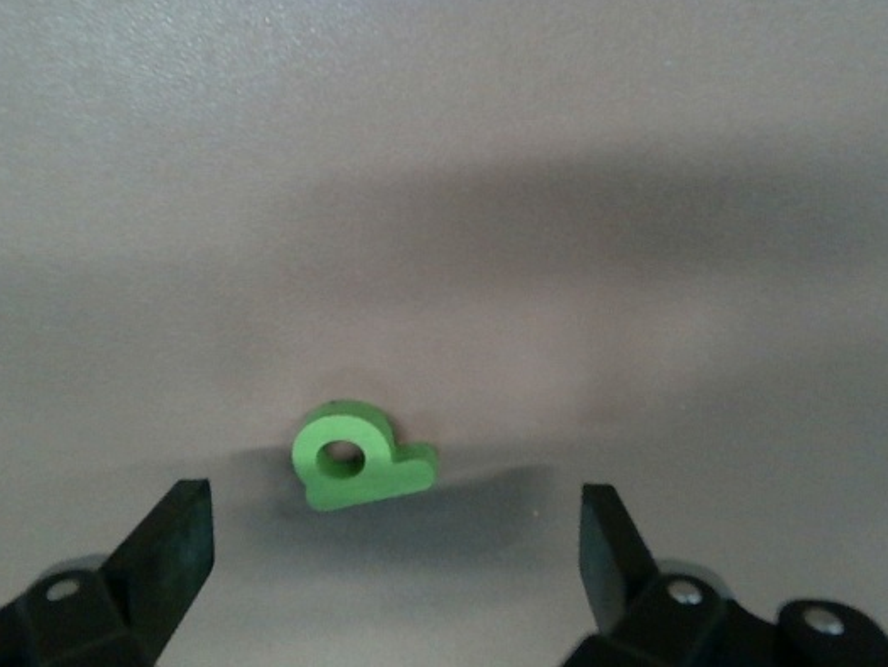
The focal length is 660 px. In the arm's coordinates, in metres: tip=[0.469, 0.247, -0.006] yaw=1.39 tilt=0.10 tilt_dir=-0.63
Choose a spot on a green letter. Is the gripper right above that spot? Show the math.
Green letter: pixel (352, 456)
Going straight down, the gripper lands at: (403, 495)
Gap right in the picture ≈ -0.012 m
Gap up in the picture ≈ 0.012 m
Picture right, in the arm's axes = (cos(yaw), sin(yaw)) = (cos(1.39), sin(1.39)) = (0.180, 0.984)
Picture up, in the arm's axes = (-sin(yaw), cos(yaw)) = (-0.984, 0.180)
Move = gap right · picture right + gap up · picture up = -0.012 · (0.180, 0.984) + 0.012 · (-0.984, 0.180) = (-0.014, -0.010) m
New position = tip + move = (0.469, 0.247) + (-0.014, -0.010) = (0.455, 0.237) m
Distance to move = √((-0.014)² + (-0.010)²) = 0.017 m
Lined up (within 0.02 m)? 0.017 < 0.02, so yes
